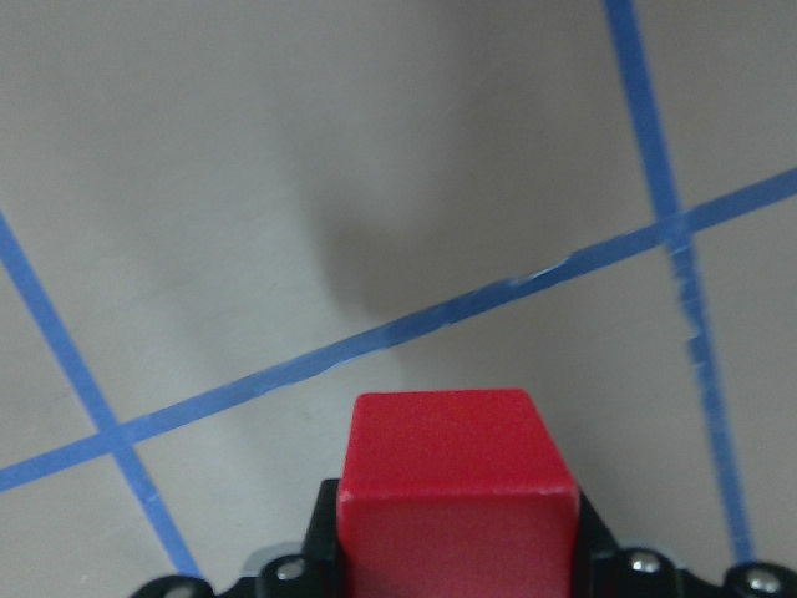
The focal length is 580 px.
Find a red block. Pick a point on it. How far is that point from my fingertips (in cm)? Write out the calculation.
Where the fingertips would meet: at (446, 508), depth ≈ 16.0 cm
Red block: at (457, 495), depth ≈ 12.3 cm
Forward = object depth − fingertip depth = 12.3 − 16.0 = -3.7 cm
Right of the fingertips ≈ -0.1 cm
Down from the fingertips ≈ -1.6 cm
Distance = √(forward² + right² + down²) = √((-3.7)² + (-0.1)² + (-1.6)²) = 4.0 cm
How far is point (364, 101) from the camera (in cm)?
20.9
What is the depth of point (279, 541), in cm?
26.0
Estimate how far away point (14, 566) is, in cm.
26.3
